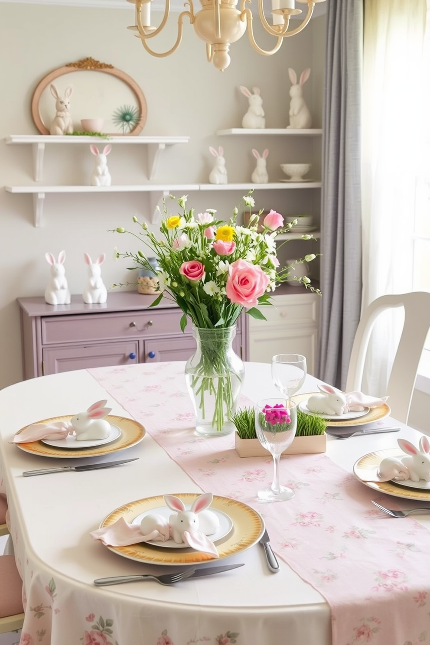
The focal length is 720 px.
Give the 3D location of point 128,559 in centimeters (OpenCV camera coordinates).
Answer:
(-14, 39, 118)

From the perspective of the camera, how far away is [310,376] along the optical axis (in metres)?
2.32

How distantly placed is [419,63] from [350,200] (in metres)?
0.74

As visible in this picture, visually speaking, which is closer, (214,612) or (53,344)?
(214,612)

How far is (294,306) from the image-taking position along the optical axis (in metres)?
4.00

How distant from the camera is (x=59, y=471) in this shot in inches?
61.5

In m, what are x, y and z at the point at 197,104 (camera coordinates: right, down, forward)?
(-0.10, -1.23, 4.07)

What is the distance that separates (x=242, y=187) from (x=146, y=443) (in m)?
2.46

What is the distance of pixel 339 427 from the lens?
5.89 ft

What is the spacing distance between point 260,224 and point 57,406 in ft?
7.88

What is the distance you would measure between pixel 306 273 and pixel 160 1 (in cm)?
171

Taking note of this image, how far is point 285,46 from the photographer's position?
4184 mm

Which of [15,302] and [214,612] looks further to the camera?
[15,302]

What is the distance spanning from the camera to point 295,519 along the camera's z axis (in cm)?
132

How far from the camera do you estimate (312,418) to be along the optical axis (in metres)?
1.68

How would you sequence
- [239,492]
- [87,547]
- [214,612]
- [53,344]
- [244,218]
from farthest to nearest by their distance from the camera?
[244,218], [53,344], [239,492], [87,547], [214,612]

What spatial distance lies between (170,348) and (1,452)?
197 centimetres

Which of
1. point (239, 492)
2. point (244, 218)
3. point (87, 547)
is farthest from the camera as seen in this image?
point (244, 218)

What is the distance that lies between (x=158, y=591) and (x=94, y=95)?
3247mm

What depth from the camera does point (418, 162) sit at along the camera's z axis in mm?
3330

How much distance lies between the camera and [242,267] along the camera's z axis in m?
1.59

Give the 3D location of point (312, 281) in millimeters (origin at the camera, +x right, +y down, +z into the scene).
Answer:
(589, -248, 4375)

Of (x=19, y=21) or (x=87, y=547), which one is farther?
(x=19, y=21)
